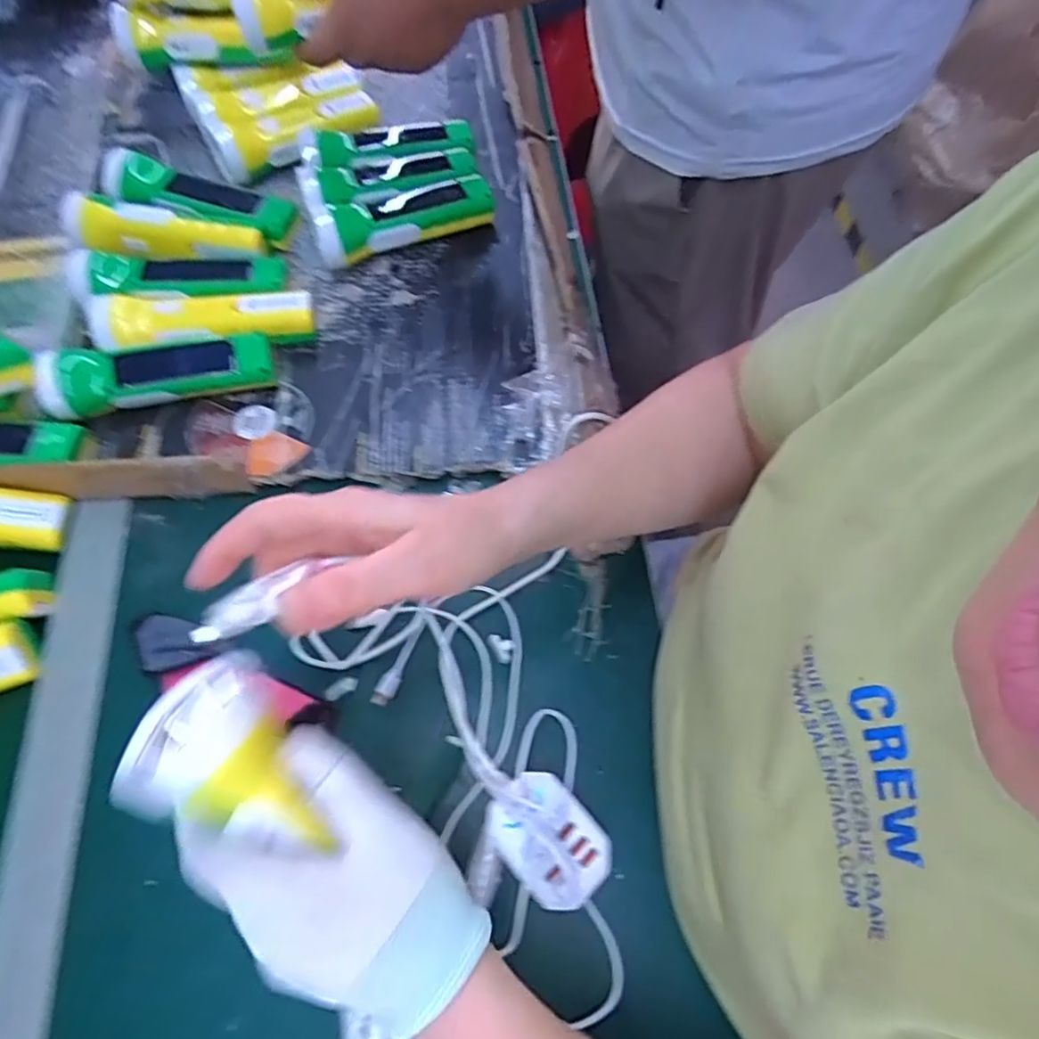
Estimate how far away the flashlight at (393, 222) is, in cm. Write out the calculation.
Edges: (315, 240), (495, 203)
Actual span: about 16.8 cm
Span in the image = sqrt((495 - 315)^2 + (240 - 203)^2) = 184 px
Focal length: about 630 px
Distance = focal length * actual span / span in the image = 630 * 16.8 / 184 = 57.5 cm
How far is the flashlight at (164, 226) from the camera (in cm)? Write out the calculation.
Edges: (59, 209), (268, 252)
Actual span: about 18.9 cm
Span in the image = sqrt((268 - 59)^2 + (252 - 209)^2) = 213 px
Distance = focal length * actual span / span in the image = 630 * 18.9 / 213 = 55.9 cm
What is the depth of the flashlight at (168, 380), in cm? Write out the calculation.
Edges: (33, 388), (275, 368)
Actual span: about 19.3 cm
Span in the image = sqrt((275 - 33)^2 + (388 - 368)^2) = 243 px
Distance = focal length * actual span / span in the image = 630 * 19.3 / 243 = 50.0 cm
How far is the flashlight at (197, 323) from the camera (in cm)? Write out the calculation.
Edges: (86, 324), (315, 319)
Actual span: about 19.2 cm
Span in the image = sqrt((315 - 86)^2 + (324 - 319)^2) = 229 px
Distance = focal length * actual span / span in the image = 630 * 19.2 / 229 = 52.8 cm
